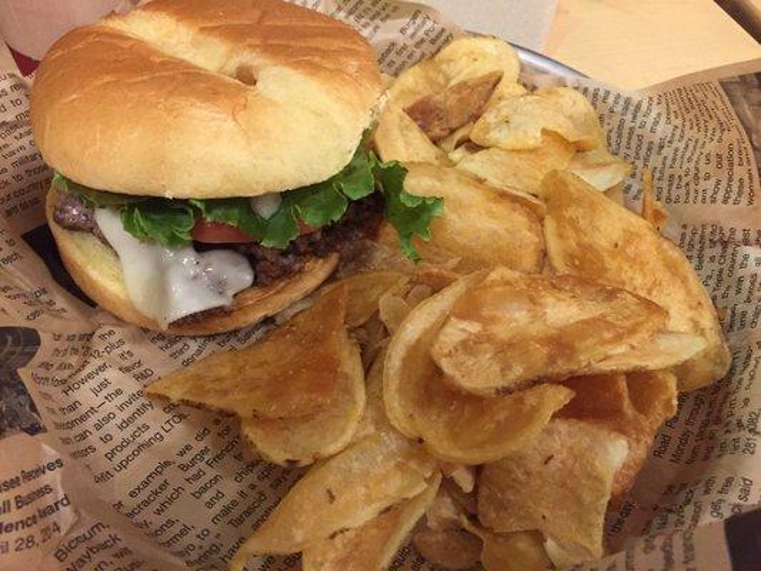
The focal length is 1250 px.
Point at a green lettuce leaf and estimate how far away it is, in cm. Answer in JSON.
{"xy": [287, 214], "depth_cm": 40.1}
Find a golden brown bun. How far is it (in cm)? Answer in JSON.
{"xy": [117, 300], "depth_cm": 41.0}
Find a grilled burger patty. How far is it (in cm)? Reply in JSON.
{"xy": [259, 253], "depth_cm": 40.9}
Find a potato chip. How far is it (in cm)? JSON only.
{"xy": [551, 331], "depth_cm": 34.7}
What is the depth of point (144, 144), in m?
0.380
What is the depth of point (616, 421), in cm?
34.7
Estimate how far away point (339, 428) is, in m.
0.347
